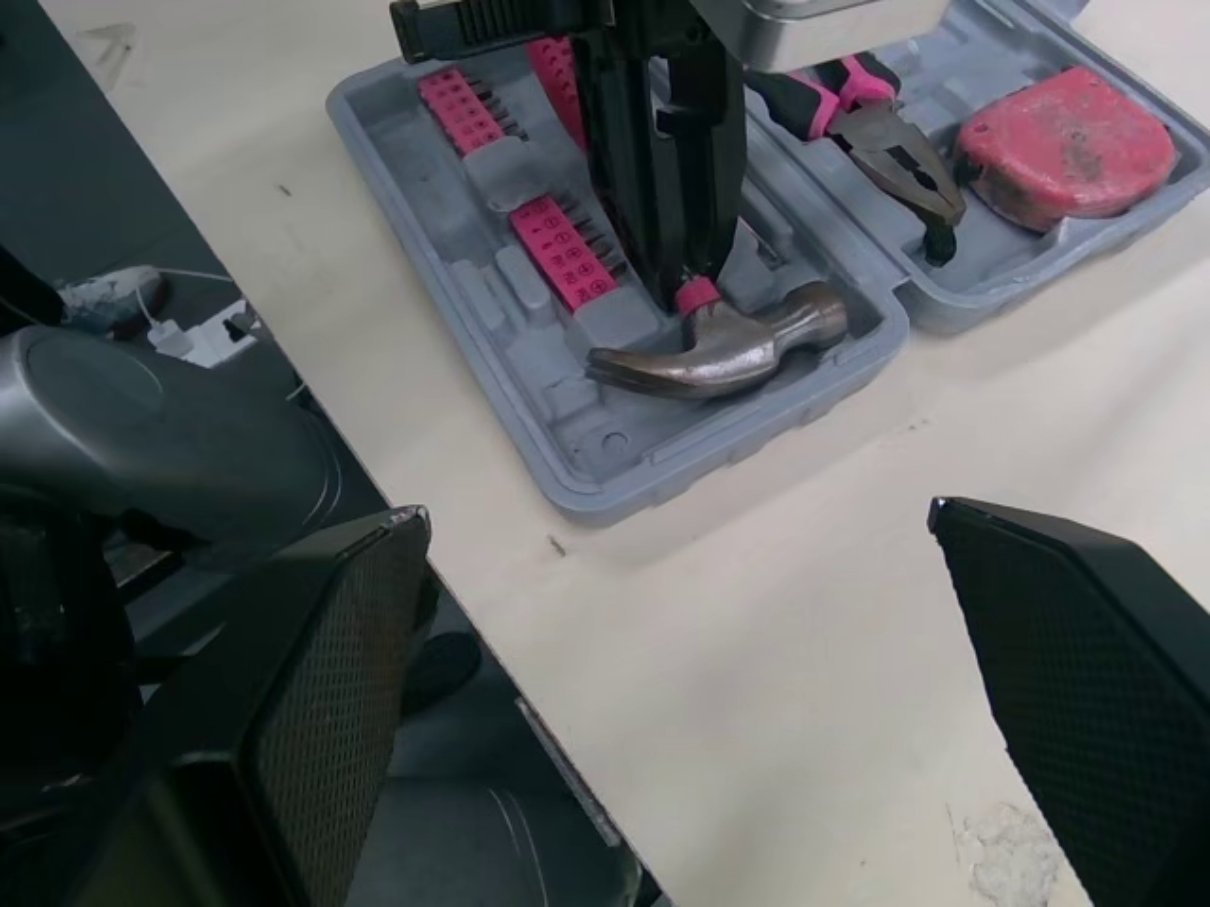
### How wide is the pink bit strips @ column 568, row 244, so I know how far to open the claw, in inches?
0.7 inches, roughly.

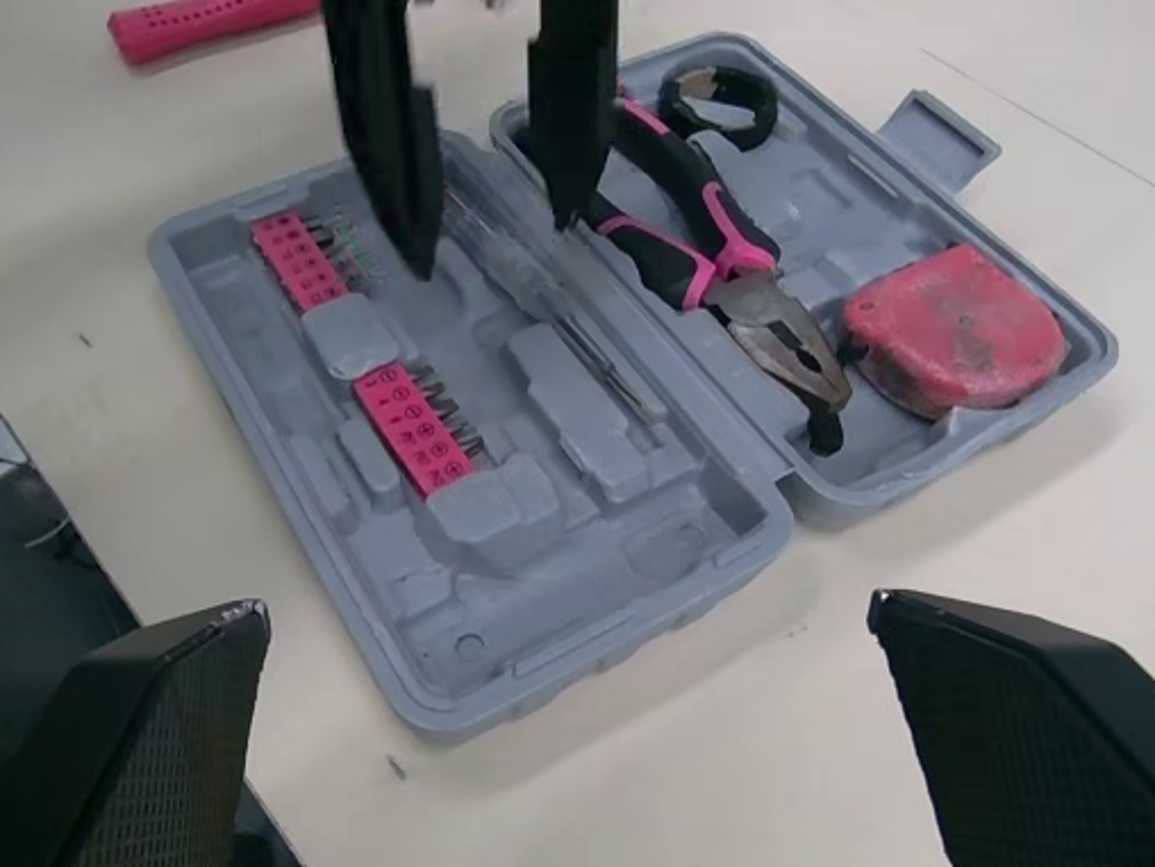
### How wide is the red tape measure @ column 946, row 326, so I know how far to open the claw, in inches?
2.4 inches, roughly.

